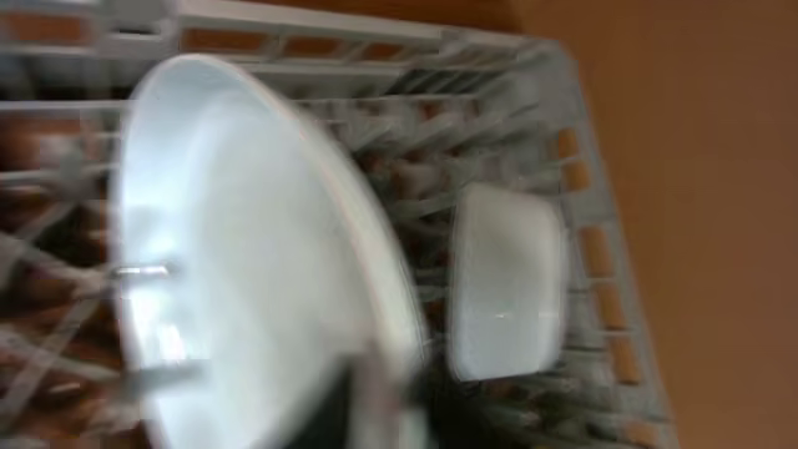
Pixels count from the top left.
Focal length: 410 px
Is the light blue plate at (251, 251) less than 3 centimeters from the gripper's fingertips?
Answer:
No
